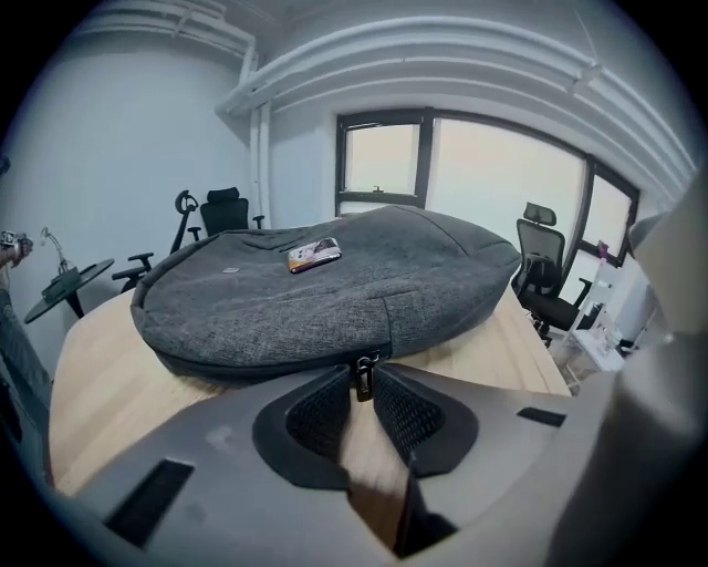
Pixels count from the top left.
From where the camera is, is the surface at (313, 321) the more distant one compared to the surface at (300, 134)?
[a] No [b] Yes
[a] No
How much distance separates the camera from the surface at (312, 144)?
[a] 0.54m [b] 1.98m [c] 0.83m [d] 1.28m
[d] 1.28m
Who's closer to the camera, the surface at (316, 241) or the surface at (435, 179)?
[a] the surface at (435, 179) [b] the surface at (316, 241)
[b] the surface at (316, 241)
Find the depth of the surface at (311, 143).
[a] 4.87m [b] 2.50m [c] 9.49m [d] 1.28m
[d] 1.28m
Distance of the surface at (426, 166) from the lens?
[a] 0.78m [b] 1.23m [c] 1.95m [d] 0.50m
[b] 1.23m
